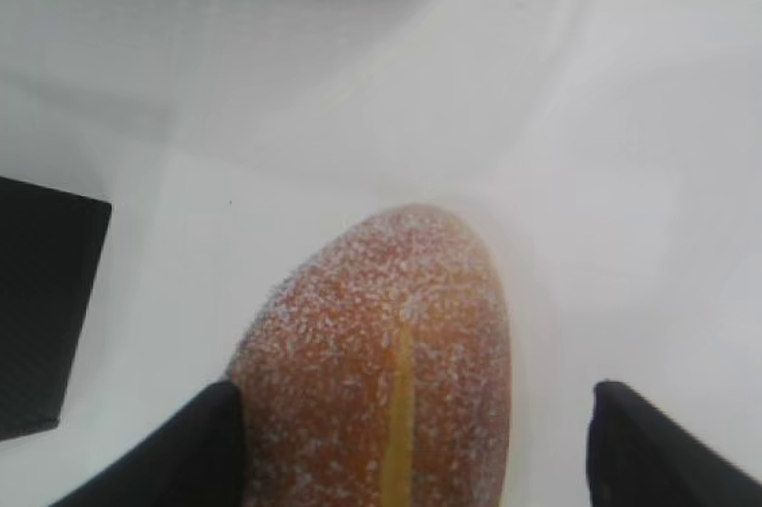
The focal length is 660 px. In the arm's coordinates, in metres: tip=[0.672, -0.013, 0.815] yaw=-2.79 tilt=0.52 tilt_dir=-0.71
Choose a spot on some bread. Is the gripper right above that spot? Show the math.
Bread: at (372, 373)
Going straight down, the gripper lands at: (417, 430)
Gap right in the image ~ -0.008 m
Gap up in the image ~ 0.010 m
Image right, in the arm's axes = (cos(yaw), sin(yaw)) = (cos(-2.79), sin(-2.79)) = (-0.939, -0.344)
Image up, in the arm's axes = (-sin(yaw), cos(yaw)) = (0.344, -0.939)
Move = gap right * image right + gap up * image up = -0.008 * (-0.939, -0.344) + 0.010 * (0.344, -0.939) = (0.011, -0.007) m
New position = tip + move = (0.672, -0.013) + (0.011, -0.007) = (0.683, -0.020) m
Length of the move = sqrt(0.011**2 + (-0.007)**2) = 0.013 m
Lined up (within 0.02 m)? 0.013 < 0.02, so yes
